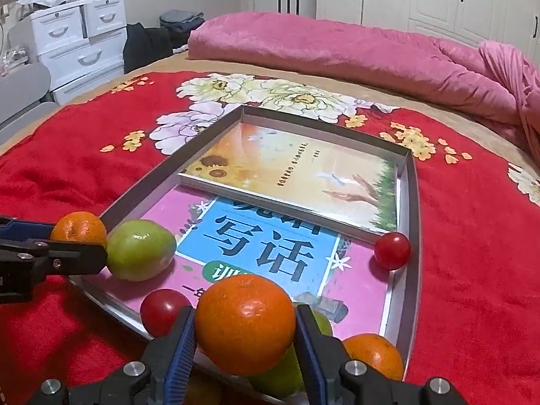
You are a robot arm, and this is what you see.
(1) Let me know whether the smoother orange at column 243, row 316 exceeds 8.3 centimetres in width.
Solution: no
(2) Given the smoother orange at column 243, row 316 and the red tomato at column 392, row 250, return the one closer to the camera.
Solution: smoother orange
